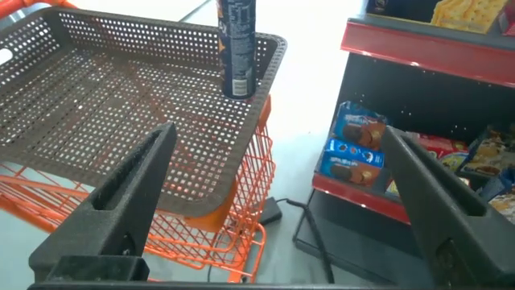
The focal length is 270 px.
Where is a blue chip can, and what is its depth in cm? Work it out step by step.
Position in the image: (242, 76)
Edge pixels: (218, 50), (255, 49)
Size in pixels = sqrt((255 - 218)^2 + (50 - 49)^2) = 37 px
True size: about 5.7 cm
Distance from the camera = focal length * true size / size in pixels = 270 * 5.7 / 37 = 41.6 cm
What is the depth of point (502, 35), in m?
0.328
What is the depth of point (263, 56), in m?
0.483
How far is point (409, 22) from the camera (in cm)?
35.7
